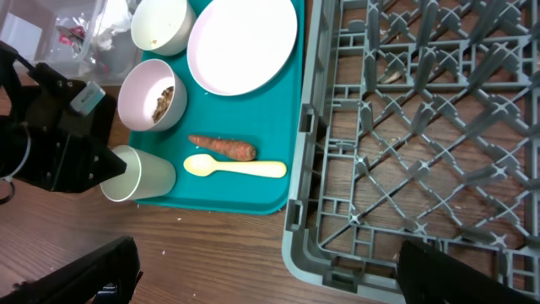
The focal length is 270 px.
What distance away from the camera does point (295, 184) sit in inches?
10.30

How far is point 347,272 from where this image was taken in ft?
0.847

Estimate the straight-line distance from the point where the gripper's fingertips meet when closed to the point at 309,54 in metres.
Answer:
0.234

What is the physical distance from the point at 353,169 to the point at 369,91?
100 millimetres

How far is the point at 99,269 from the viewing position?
2.91 inches

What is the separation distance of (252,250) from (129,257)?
301 mm

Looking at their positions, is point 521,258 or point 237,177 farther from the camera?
point 237,177

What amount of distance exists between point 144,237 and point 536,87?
54.1 cm

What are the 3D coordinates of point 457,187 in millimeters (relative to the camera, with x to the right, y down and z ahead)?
(197, 39, 280)

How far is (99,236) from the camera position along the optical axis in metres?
0.483

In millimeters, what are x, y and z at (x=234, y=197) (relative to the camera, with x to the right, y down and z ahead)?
(-48, 67, 393)

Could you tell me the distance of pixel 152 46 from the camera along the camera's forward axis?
1.611 feet

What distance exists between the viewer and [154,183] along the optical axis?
0.389m

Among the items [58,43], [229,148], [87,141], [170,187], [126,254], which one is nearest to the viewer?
[126,254]

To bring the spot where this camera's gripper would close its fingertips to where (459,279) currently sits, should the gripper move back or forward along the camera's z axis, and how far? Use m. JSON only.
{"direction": "back", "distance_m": 0.029}

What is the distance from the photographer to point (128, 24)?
520 mm

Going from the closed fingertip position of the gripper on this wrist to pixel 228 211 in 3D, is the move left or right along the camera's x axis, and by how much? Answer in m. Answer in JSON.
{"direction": "left", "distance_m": 0.054}

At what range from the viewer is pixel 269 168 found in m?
0.369

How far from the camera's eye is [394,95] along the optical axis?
33.6 cm

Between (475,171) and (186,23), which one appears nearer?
(475,171)

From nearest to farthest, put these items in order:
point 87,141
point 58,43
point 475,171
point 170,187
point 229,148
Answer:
point 475,171 → point 87,141 → point 229,148 → point 170,187 → point 58,43

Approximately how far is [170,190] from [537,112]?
0.466 m

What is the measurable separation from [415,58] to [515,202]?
18.7 cm

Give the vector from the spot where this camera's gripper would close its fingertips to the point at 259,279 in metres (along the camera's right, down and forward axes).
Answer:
(-0.010, 0.135, 0.267)

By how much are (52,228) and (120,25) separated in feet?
1.366

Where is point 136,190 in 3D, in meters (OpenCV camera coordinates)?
(-0.172, 0.052, 0.358)
